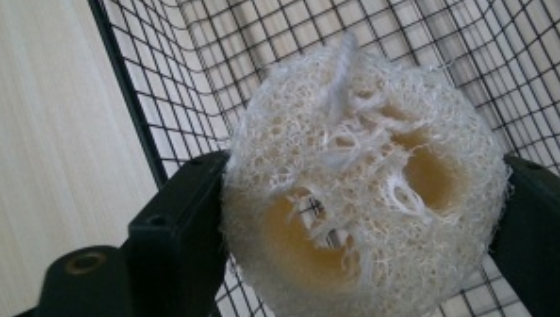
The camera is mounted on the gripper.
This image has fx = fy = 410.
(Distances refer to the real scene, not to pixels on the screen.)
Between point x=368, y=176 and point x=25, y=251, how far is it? 0.24 meters
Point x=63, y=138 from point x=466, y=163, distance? 0.23 meters
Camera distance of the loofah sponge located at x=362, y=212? 0.07 meters
